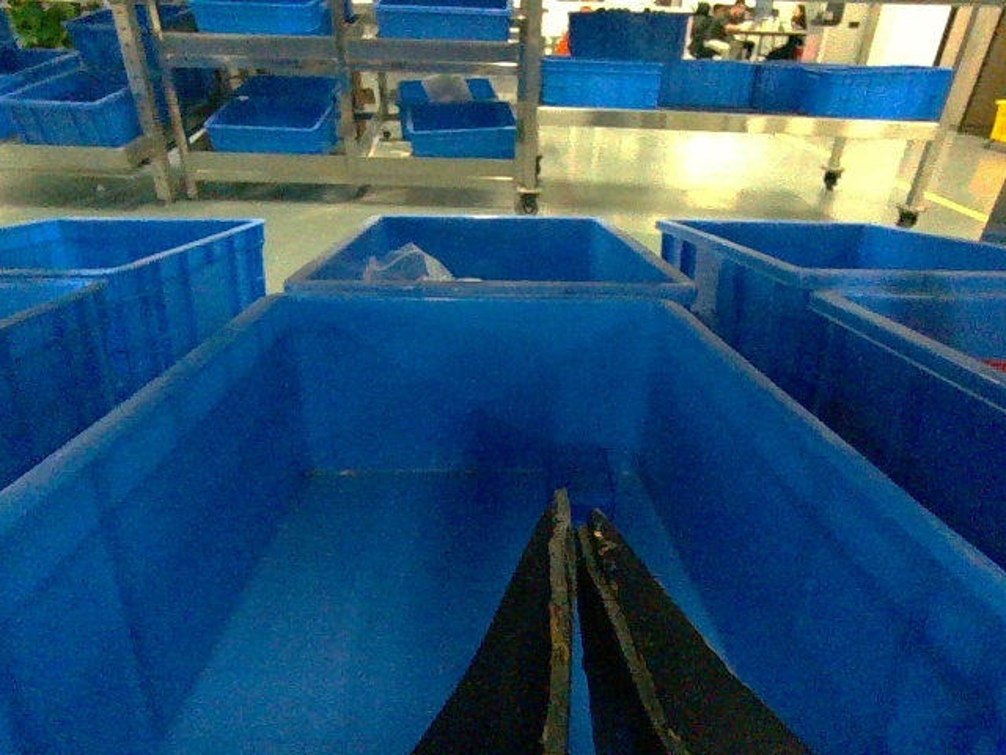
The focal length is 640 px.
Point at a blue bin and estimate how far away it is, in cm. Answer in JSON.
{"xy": [613, 263], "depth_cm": 80.9}
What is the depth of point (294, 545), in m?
0.455
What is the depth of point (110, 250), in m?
0.932
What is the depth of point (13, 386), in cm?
42.4
